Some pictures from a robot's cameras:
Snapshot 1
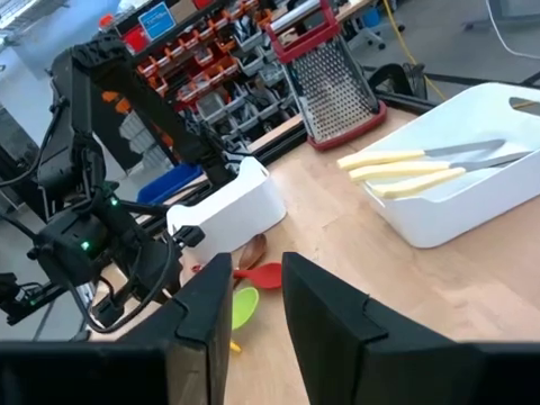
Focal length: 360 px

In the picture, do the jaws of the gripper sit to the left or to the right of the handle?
Left
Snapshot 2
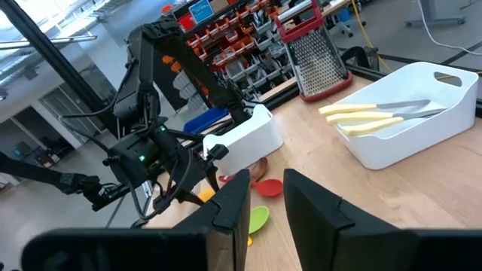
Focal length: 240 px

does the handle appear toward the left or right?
Right
